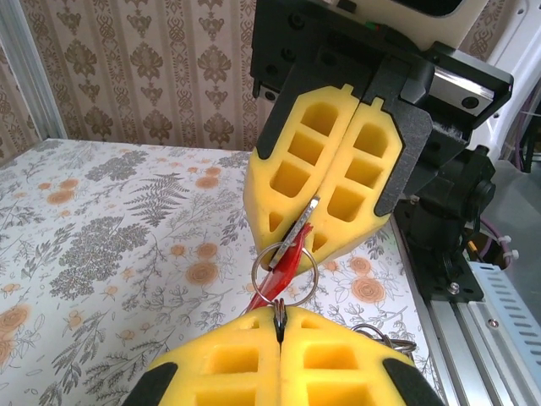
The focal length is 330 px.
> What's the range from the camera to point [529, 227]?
Roughly 19.6 in.
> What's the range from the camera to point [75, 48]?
Roughly 26.2 in.
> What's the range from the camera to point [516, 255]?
Roughly 17.1 in.
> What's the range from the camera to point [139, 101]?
Roughly 28.2 in.
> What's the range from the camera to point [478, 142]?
Roughly 13.8 in.
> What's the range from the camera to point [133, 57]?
Roughly 26.1 in.
